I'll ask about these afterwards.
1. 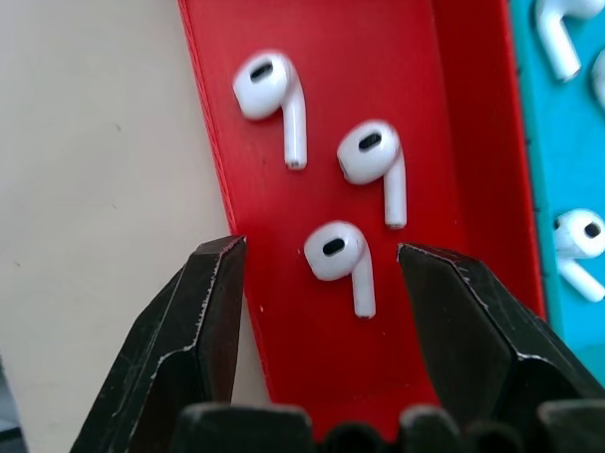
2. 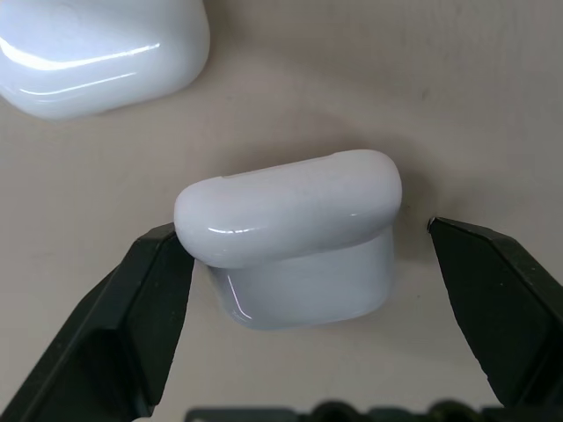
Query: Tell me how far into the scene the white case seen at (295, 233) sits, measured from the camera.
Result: ~6.9 centimetres
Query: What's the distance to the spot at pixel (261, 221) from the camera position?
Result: ~6.8 centimetres
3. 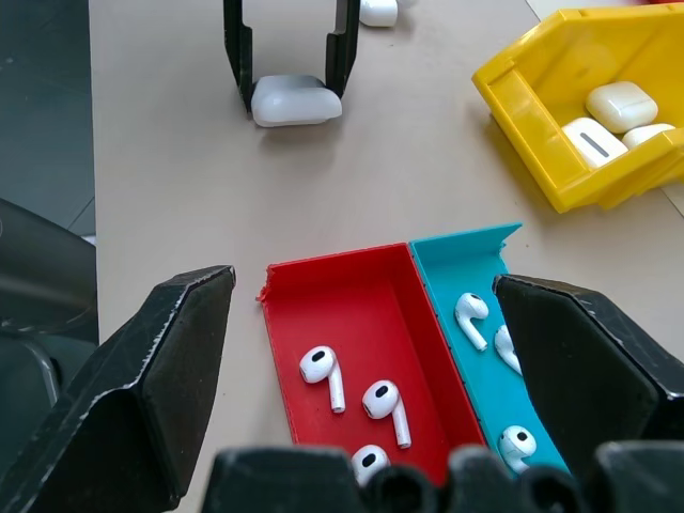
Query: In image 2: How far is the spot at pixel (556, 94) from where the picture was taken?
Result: ~8.7 centimetres
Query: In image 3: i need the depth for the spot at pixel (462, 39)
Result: ~36.7 centimetres
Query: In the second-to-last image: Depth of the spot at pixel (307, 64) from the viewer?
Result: ~8.4 centimetres
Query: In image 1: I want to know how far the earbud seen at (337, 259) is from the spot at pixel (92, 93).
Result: ~8.4 centimetres
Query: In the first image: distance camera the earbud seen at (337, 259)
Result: ~10.6 centimetres
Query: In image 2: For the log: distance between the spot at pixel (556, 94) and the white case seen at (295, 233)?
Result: ~7.8 centimetres
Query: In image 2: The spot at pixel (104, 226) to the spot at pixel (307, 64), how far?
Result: ~7.1 centimetres
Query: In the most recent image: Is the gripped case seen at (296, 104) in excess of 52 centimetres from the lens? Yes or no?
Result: No
